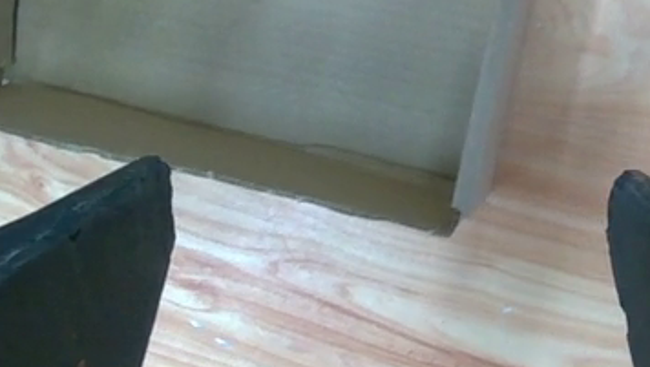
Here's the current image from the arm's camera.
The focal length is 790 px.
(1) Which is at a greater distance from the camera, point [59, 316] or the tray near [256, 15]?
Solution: The tray near [256, 15]
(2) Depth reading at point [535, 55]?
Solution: 9.1in
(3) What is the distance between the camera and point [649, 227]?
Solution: 4.5in
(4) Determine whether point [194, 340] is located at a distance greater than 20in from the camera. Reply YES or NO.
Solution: NO
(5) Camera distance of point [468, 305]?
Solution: 9.7in
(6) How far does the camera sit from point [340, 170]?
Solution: 9.6in
